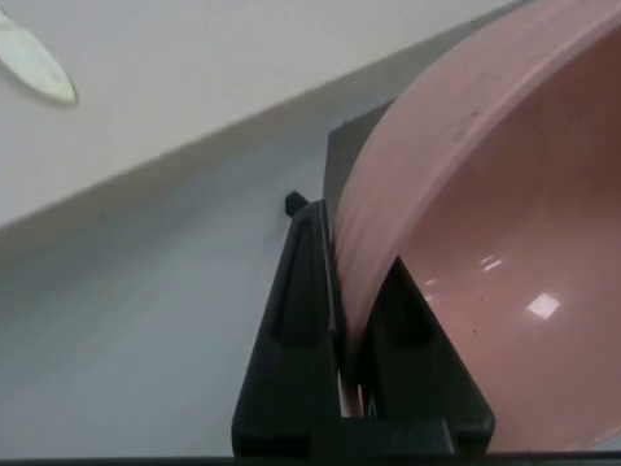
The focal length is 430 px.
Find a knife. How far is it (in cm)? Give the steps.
Location: (21, 52)
Edges: (3, 62), (31, 34)
Span in pixels = sqrt((31 - 3)^2 + (62 - 34)^2) = 40 px
Physical span: about 2.6 cm
Depth = focal length * physical span / span in pixels = 430 * 2.6 / 40 = 27.9 cm
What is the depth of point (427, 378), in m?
0.067
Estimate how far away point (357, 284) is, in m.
0.079
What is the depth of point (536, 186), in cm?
14.4
